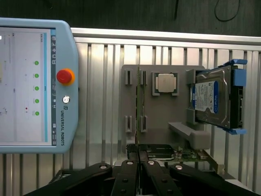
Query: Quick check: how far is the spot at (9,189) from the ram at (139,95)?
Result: 39.1 centimeters
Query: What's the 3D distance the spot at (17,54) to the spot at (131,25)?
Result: 104.7 centimeters
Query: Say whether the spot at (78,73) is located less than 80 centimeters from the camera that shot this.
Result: Yes
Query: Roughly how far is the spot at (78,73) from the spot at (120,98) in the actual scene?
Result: 11.8 centimeters
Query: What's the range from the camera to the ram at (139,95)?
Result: 39.0 centimeters
